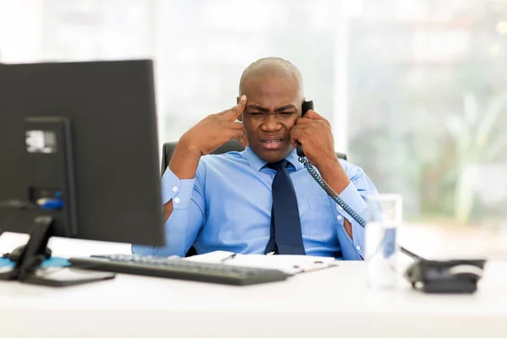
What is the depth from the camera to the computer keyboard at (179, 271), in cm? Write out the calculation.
Edges: (72, 257), (286, 279)
Physical size across the line of sight ~ 37.2 cm
Size in pixels = sqrt((286 - 72)**2 + (279 - 257)**2) = 215 px
Focal length ~ 1290 px
Distance = focal length * physical size / size in pixels = 1290 * 37.2 / 215 = 223.2 cm
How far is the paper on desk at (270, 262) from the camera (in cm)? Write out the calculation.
Edges: (184, 257), (337, 265)
Physical size across the line of sight ~ 28.0 cm
Size in pixels = sqrt((337 - 184)**2 + (265 - 257)**2) = 153 px
Distance = focal length * physical size / size in pixels = 1290 * 28.0 / 153 = 236.1 cm
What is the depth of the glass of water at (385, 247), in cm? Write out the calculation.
Edges: (385, 193), (378, 289)
Physical size across the line of sight ~ 15.9 cm
Size in pixels = sqrt((385 - 378)**2 + (289 - 193)**2) = 96 px
Distance = focal length * physical size / size in pixels = 1290 * 15.9 / 96 = 213.7 cm
